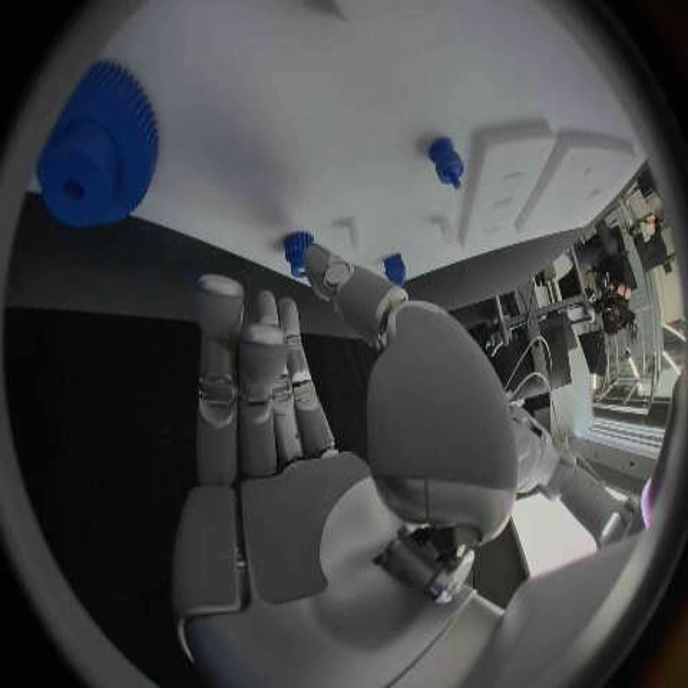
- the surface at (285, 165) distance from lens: 7.3cm
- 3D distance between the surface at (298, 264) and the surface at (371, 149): 7.1cm
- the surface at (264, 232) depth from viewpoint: 11.1cm
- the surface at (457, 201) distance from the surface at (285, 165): 11.5cm
